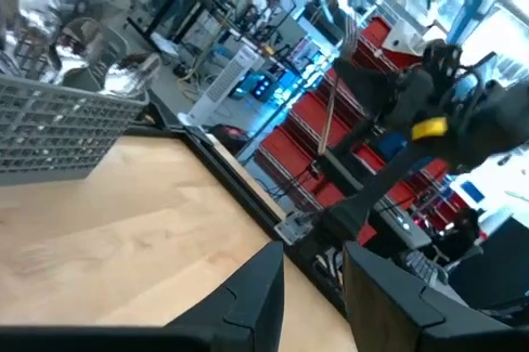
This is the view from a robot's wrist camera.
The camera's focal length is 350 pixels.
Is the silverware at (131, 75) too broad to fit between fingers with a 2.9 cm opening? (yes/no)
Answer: yes
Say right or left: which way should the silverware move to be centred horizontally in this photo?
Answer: right
